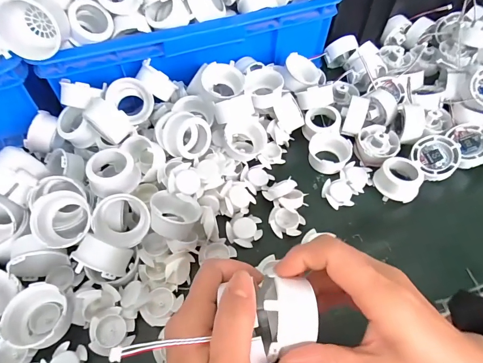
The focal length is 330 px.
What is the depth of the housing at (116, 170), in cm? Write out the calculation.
Endpoints: (85, 173), (141, 173)
Physical size ~ 5.9 cm
Size in pixels = 141 - 85 = 56 px
Distance = focal length * physical size / size in pixels = 330 * 5.9 / 56 = 34.8 cm
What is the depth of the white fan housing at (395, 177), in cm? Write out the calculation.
Endpoints: (372, 179), (424, 179)
Physical size ~ 6.5 cm
Size in pixels = 424 - 372 = 52 px
Distance = focal length * physical size / size in pixels = 330 * 6.5 / 52 = 41.2 cm
